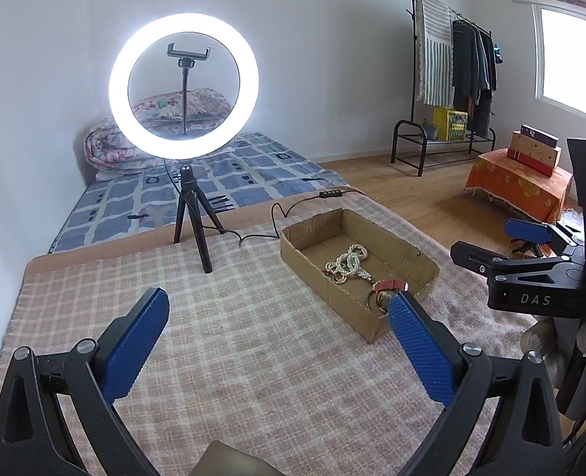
Is the black tripod at <184, 84> nearer the camera than the surface at <370, 116> is?
1. Yes
2. No
-> 1
how far away is the surface at <169, 371> from the camera in this shot
1. 0.30 metres
2. 1.44 metres
3. 0.66 metres
4. 0.14 metres
-> 1
Tell me how much more distant the clothes rack at <422, 152> is than the red watch strap at <393, 285>.
1. 0.70 metres
2. 1.35 metres
3. 5.09 metres
4. 2.63 metres
-> 2
